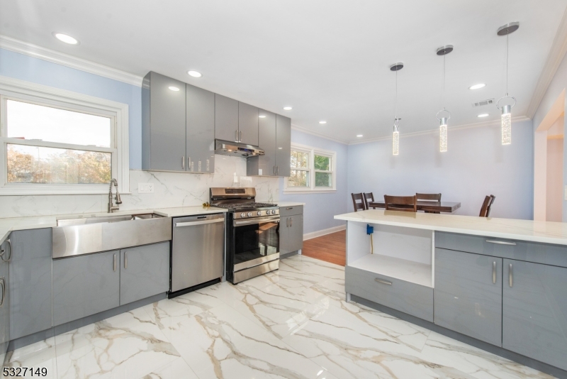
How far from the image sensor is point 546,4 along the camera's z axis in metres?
1.57

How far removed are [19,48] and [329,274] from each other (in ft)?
13.1

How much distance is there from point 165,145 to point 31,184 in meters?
1.20

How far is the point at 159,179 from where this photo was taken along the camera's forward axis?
9.39ft

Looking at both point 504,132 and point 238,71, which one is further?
point 238,71

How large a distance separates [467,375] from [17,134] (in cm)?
405

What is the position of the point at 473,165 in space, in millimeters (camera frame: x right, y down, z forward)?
(3900, -488, 4668)

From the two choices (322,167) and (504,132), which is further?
(322,167)

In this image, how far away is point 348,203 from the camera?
651 cm

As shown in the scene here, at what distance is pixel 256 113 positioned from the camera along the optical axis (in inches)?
140

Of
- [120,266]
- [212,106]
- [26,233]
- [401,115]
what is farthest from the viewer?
[401,115]

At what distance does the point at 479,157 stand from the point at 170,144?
564 cm

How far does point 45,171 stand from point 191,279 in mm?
1776

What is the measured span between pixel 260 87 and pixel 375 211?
2.12m

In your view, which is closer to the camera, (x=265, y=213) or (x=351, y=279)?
(x=351, y=279)

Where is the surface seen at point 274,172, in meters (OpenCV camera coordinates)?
(-0.15, -0.30, 3.91)

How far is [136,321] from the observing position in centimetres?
199

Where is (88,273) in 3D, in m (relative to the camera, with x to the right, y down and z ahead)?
(-1.63, 0.70, 1.90)

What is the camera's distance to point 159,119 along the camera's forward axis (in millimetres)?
2557

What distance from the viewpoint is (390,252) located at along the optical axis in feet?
8.16

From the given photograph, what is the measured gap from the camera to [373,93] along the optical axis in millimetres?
3098

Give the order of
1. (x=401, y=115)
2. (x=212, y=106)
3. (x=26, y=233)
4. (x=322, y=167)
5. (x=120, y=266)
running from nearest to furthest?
(x=26, y=233), (x=120, y=266), (x=212, y=106), (x=401, y=115), (x=322, y=167)

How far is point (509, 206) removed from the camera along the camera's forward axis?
169 inches
